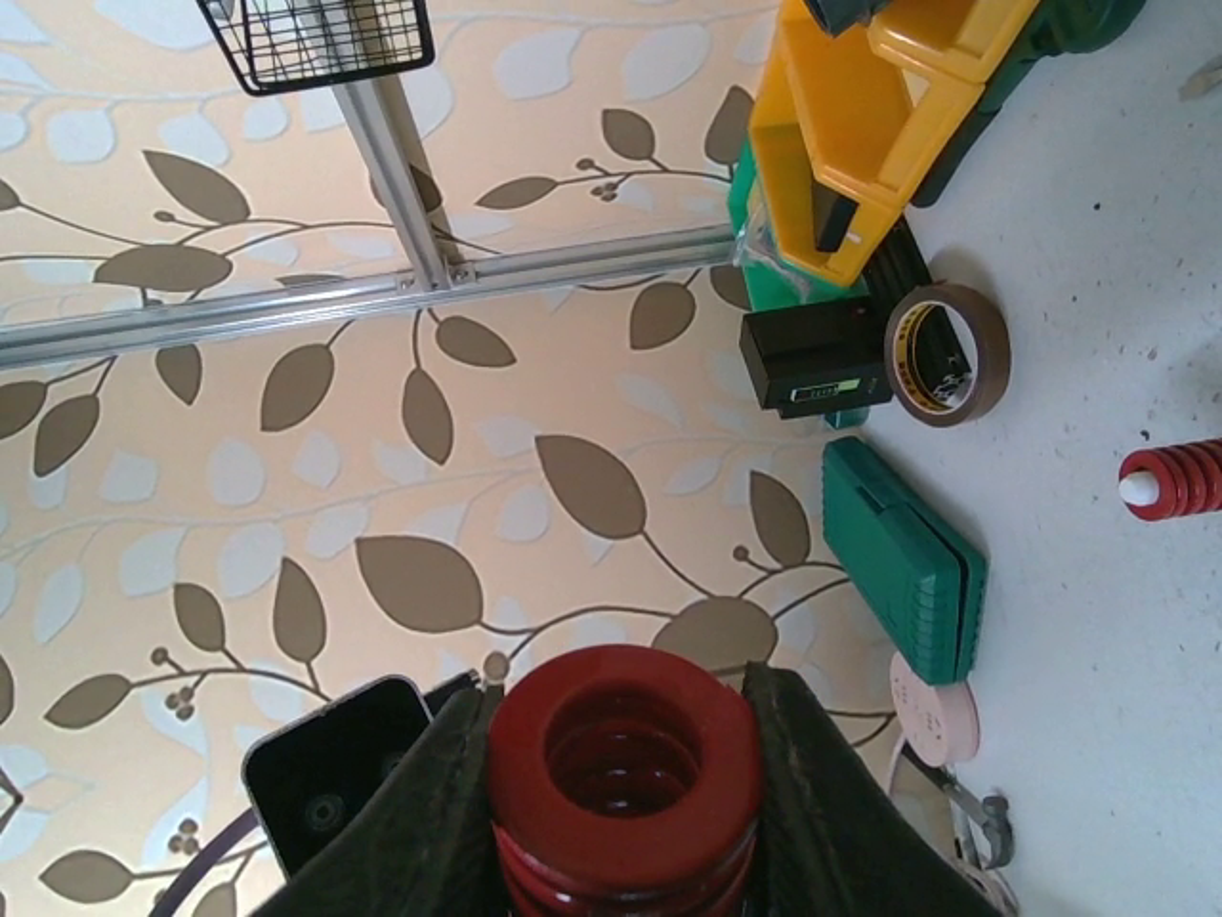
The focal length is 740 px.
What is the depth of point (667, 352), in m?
0.839
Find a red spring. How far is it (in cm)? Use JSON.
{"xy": [1169, 482], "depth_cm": 28.5}
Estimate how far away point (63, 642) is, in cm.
75.1
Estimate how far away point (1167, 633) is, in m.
0.384
